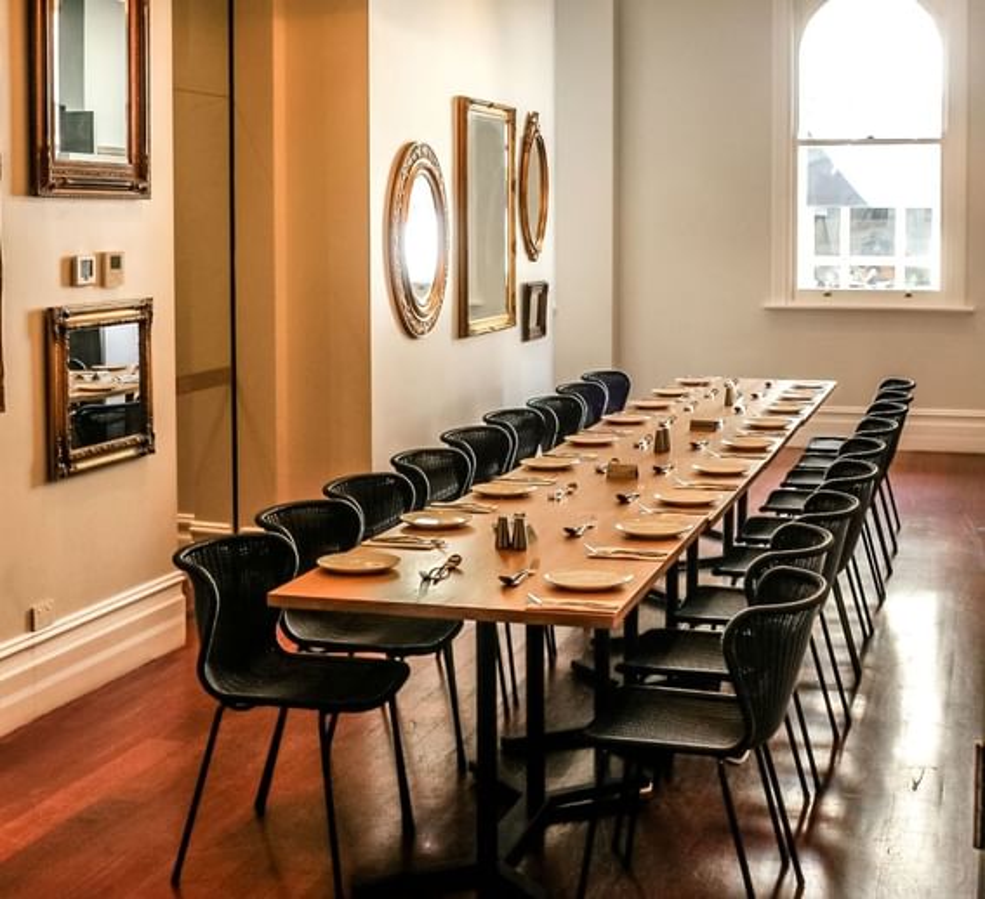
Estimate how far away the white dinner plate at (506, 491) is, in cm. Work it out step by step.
Opposite edges: (472, 490), (534, 490)
Actual span ≈ 22.8 cm
Apparent span = 534 - 472 = 62 px
Focal length ≈ 1660 px
Depth = focal length · actual span / apparent span = 1660 · 22.8 / 62 = 610.5 cm
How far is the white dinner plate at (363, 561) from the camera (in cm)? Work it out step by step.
Opposite edges: (316, 561), (399, 561)
Actual span ≈ 23.8 cm
Apparent span = 399 - 316 = 83 px
Depth = focal length · actual span / apparent span = 1660 · 23.8 / 83 = 476.0 cm
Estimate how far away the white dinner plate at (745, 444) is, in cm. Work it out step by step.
Opposite edges: (723, 443), (773, 445)
Actual span ≈ 21.6 cm
Apparent span = √((773 - 723)² + (445 - 443)²) = 50 px
Depth = focal length · actual span / apparent span = 1660 · 21.6 / 50 = 717.1 cm
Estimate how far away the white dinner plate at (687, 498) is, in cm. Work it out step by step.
Opposite edges: (655, 497), (720, 497)
Actual span ≈ 22.7 cm
Apparent span = 720 - 655 = 65 px
Depth = focal length · actual span / apparent span = 1660 · 22.7 / 65 = 579.7 cm
